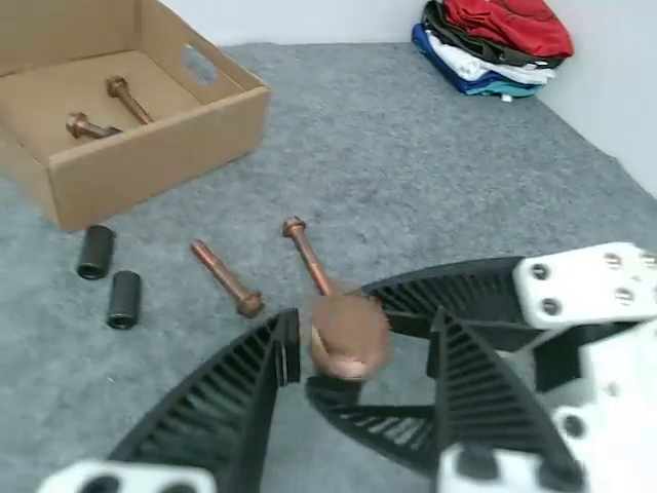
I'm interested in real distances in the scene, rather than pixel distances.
Measured point to point, pixel <258, 447> and pixel <523, 394> are 0.052 m apart.
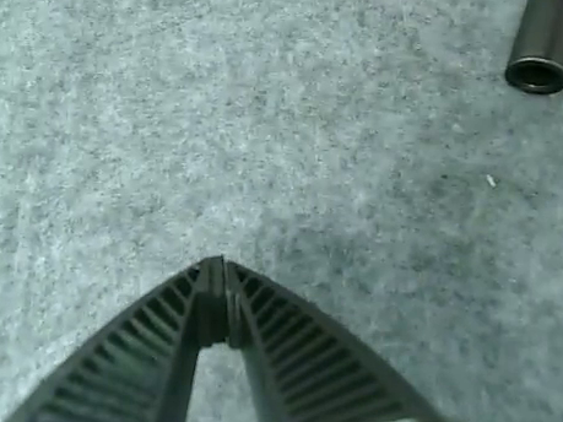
Measured point to point, pixel <555, 277> and pixel <269, 328> are 0.099 m apart.
